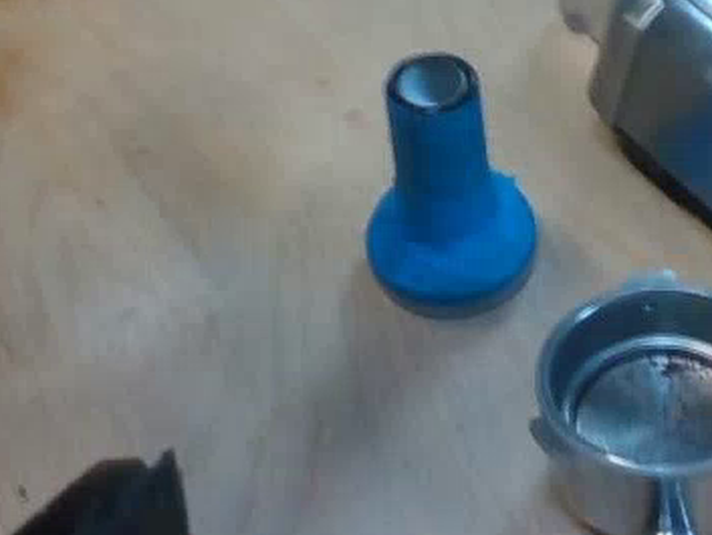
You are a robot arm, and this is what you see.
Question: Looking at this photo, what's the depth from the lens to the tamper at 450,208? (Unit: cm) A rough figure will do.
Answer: Approximately 34 cm.

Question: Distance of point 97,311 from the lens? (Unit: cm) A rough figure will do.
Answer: Approximately 38 cm.

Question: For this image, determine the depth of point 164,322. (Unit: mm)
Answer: Approximately 370 mm.

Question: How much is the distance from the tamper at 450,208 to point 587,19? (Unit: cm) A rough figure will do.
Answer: Approximately 12 cm.

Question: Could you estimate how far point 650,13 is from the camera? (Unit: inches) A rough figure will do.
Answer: Approximately 14 in.

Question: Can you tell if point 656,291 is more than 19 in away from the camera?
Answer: No.

